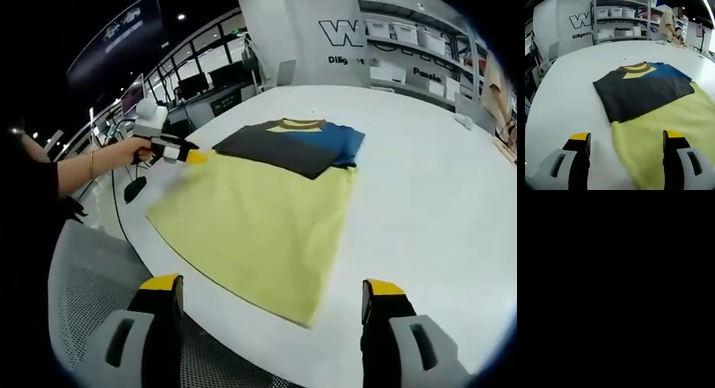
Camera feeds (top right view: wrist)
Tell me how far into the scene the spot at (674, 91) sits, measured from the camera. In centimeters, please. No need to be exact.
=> About 21 centimeters
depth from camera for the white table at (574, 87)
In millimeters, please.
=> About 252 millimeters
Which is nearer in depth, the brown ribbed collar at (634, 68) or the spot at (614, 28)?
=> The brown ribbed collar at (634, 68)
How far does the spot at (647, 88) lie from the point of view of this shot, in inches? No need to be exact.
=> About 9 inches
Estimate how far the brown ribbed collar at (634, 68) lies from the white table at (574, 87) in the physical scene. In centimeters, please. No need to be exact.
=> About 23 centimeters
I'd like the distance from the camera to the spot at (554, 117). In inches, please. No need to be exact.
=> About 7 inches
